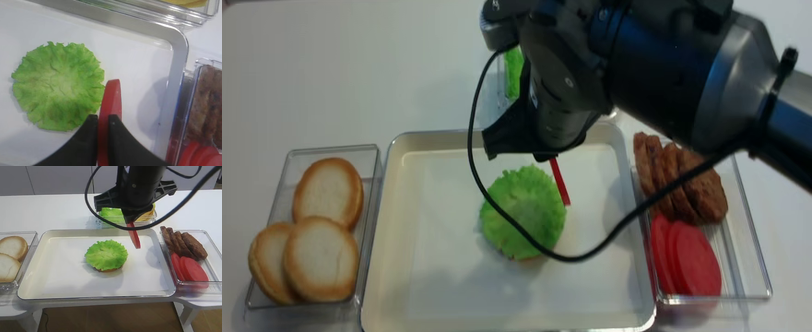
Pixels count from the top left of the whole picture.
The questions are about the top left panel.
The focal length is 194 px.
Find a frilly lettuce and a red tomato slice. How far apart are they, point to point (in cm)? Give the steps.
Frilly lettuce: at (59, 101), depth ≈ 25.2 cm
Red tomato slice: at (112, 100), depth ≈ 12.9 cm
Gap in the image plane ≈ 6.3 cm
Depth gap = 25.2 − 12.9 = 12.3 cm
Distance = √(gap in the image plane² + depth gap²) = √(6.3² + 12.3²) = 13.8 cm
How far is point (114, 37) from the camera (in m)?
0.289
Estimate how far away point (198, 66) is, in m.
0.227
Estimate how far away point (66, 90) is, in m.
0.255
